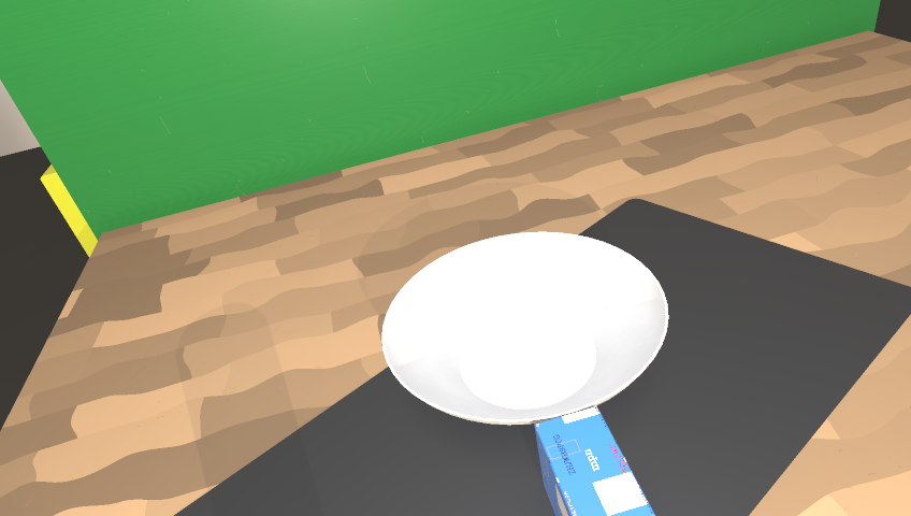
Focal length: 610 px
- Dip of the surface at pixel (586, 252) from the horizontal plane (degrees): 52 deg
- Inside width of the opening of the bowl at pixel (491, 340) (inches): 9.5in
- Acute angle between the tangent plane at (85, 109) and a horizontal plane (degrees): 90 deg
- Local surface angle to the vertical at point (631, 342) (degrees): 49 deg
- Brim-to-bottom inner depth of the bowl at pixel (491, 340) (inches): 2.2in
